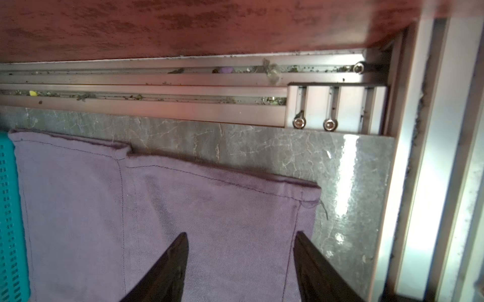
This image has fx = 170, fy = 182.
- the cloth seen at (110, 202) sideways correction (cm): 18 left
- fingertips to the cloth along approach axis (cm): 11
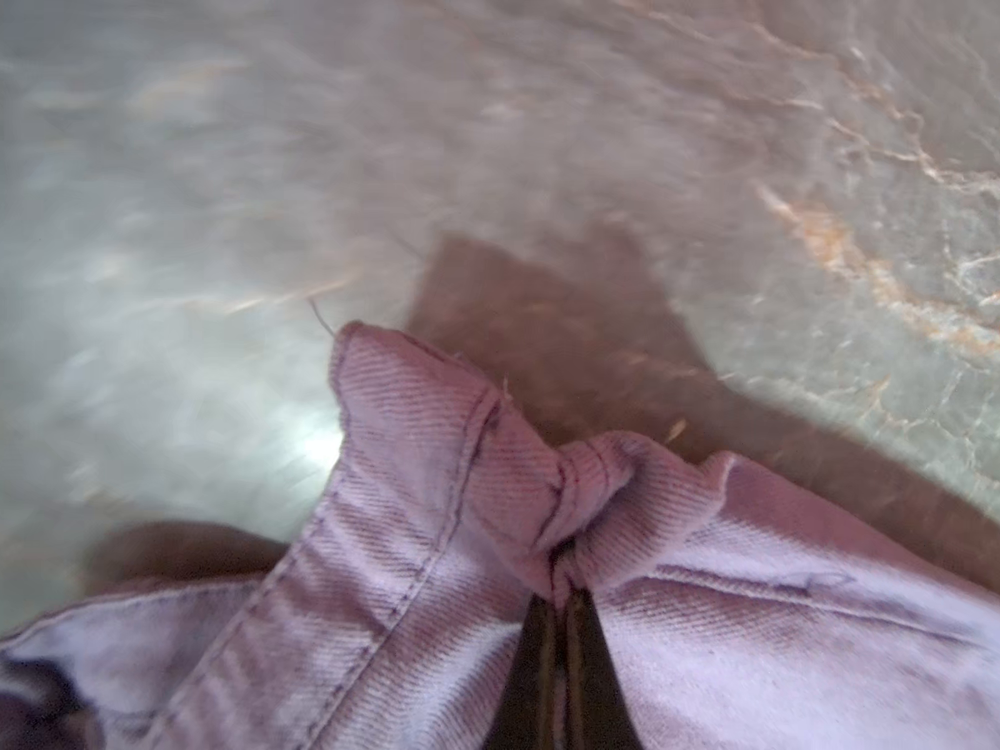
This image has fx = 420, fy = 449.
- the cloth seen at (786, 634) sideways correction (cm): 6 right
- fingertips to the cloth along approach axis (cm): 1
